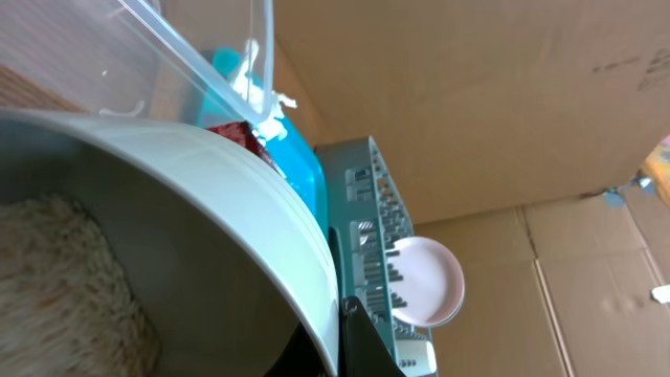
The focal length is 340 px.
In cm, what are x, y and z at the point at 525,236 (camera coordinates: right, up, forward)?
(64.9, -16.0, 116.2)

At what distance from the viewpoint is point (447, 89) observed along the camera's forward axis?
67.9 cm

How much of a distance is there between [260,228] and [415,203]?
1075 mm

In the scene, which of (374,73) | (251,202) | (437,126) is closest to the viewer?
(251,202)

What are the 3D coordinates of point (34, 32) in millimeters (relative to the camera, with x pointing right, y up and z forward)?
(-173, 89, 193)

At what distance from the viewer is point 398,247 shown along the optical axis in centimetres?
74.7

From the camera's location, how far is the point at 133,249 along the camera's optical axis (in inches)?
4.37

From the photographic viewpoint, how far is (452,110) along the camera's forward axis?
732 millimetres

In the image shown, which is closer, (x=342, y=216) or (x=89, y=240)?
(x=89, y=240)

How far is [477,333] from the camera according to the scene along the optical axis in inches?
42.91

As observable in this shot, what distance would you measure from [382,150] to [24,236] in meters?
0.78

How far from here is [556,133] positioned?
81.8 cm

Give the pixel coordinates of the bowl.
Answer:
(209, 230)

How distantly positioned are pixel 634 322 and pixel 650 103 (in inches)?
25.26

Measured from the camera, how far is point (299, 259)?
74 millimetres

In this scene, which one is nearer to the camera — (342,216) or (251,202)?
(251,202)

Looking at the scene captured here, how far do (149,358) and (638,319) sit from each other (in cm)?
130.7

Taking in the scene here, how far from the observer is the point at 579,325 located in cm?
101.2
